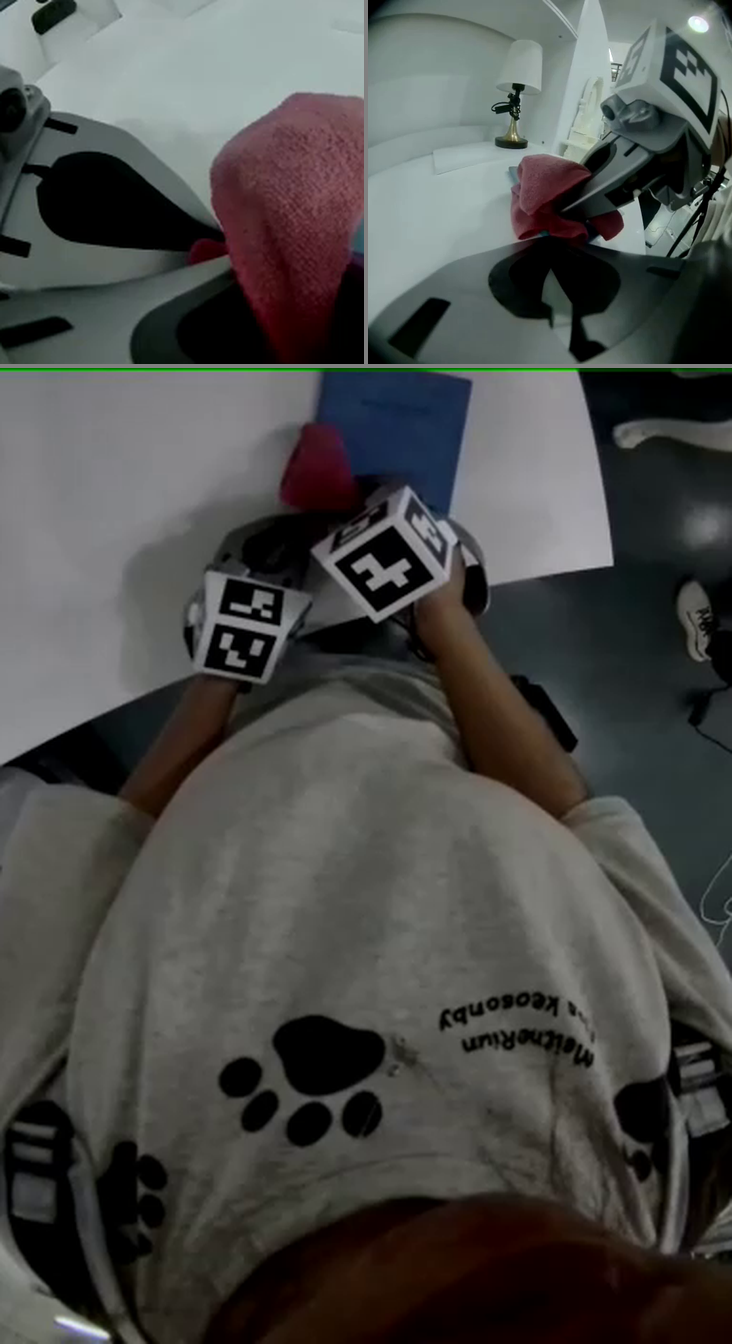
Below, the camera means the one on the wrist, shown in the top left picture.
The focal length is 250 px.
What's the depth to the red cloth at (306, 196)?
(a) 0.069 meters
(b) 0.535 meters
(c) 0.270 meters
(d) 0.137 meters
(a) 0.069 meters
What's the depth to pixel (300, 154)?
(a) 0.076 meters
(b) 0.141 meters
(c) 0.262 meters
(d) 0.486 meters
(a) 0.076 meters
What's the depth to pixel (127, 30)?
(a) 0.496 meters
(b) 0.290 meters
(a) 0.496 meters
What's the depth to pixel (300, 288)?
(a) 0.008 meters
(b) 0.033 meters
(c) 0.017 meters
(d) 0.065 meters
(d) 0.065 meters
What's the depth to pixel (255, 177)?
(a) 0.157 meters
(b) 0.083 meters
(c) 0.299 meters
(b) 0.083 meters
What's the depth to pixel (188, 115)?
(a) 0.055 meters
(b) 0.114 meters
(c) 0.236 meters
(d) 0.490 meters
(c) 0.236 meters
